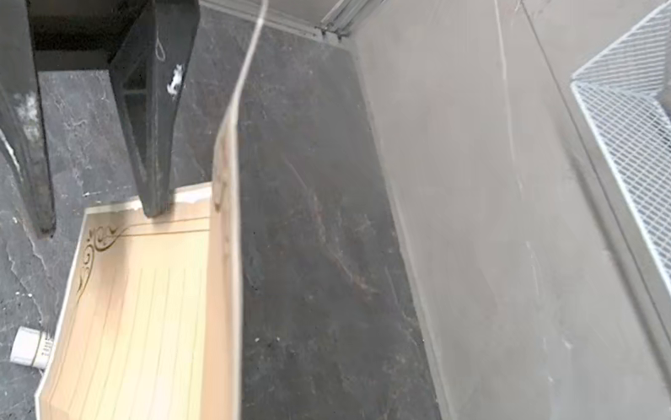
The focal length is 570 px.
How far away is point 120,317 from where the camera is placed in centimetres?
23.0

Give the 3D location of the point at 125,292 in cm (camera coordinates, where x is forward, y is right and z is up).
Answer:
(23.2, -9.1, -3.3)

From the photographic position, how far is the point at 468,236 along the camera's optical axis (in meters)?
0.681

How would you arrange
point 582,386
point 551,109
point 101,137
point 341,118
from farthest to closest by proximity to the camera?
point 341,118
point 551,109
point 582,386
point 101,137

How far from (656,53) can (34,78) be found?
45.5 cm

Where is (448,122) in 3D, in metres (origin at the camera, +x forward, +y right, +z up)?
(0.719, 0.128, 0.100)

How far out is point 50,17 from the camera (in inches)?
7.65

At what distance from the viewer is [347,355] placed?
60.1 cm

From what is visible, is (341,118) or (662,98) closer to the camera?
(662,98)

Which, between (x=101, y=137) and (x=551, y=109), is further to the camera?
(x=551, y=109)

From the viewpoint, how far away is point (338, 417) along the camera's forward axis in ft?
1.850

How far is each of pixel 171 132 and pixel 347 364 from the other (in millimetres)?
428

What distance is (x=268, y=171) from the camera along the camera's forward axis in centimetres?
63.7

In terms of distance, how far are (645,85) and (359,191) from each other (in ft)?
1.012

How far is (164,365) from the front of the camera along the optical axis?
0.204 metres

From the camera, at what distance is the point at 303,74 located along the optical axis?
74.7 cm

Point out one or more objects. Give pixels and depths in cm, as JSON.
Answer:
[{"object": "letter", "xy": [138, 376], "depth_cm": 21.4}]

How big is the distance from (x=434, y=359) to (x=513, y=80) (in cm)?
30.7
